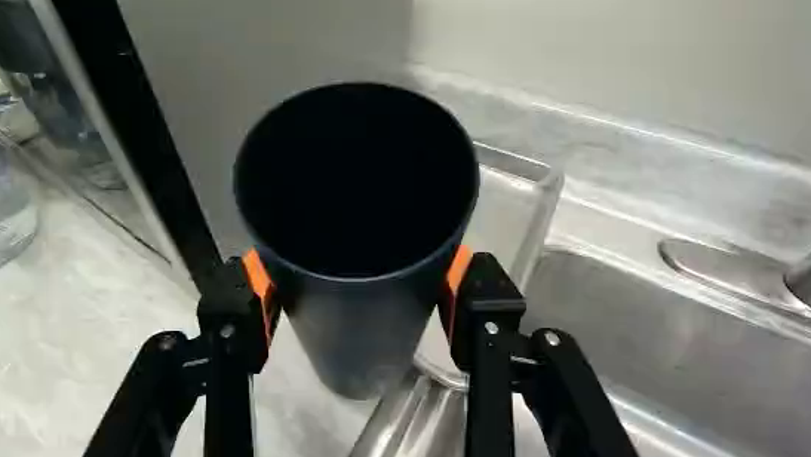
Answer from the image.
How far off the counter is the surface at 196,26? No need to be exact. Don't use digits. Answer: twenty-five centimetres
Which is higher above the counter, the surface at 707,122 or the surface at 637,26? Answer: the surface at 637,26
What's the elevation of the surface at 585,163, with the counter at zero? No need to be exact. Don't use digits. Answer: two centimetres
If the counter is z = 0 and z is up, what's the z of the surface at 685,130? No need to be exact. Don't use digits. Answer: nine centimetres
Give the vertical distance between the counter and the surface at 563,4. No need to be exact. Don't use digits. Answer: nineteen centimetres
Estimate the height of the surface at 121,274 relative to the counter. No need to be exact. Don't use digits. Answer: zero centimetres
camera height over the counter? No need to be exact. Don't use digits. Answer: thirty-two centimetres
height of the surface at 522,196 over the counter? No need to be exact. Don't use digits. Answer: zero centimetres
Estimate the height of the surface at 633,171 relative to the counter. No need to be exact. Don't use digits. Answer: three centimetres
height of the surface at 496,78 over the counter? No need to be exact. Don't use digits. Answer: nine centimetres
